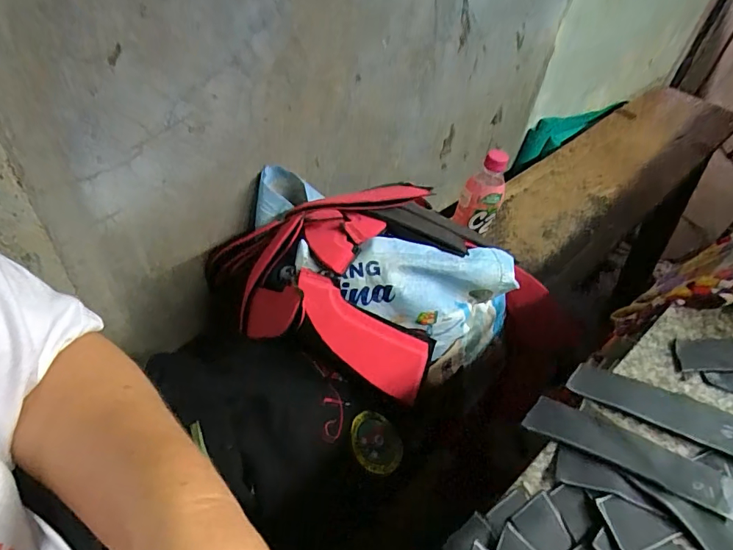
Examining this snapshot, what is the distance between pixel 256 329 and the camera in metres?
0.55

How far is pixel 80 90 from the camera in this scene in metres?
0.43

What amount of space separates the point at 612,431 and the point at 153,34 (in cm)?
51.6

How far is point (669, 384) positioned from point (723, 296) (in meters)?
0.10

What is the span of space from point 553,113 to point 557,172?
0.34 metres

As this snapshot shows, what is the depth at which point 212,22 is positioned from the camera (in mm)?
490

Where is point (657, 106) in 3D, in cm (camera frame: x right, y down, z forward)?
(79.6, -46.3, 137.6)

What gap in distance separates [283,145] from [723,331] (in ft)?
1.77

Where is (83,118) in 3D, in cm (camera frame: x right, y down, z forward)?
(-27.8, -15.4, 44.5)

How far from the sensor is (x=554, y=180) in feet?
3.44

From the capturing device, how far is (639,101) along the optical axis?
4.413ft

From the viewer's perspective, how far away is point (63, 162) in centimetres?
45.2

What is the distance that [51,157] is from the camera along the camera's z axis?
44.2 cm

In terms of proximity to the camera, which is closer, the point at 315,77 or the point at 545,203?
the point at 315,77

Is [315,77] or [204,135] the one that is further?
[315,77]

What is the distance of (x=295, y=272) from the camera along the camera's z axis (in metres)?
0.52

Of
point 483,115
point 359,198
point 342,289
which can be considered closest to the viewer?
point 342,289

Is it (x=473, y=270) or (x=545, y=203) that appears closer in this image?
(x=473, y=270)

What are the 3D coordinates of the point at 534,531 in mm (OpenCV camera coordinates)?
(90, 140, 267)

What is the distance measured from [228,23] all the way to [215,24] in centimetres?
1.3

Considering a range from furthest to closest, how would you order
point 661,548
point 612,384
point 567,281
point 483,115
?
point 483,115, point 567,281, point 612,384, point 661,548

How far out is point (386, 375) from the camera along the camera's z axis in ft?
1.73

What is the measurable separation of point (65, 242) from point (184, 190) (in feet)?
0.48
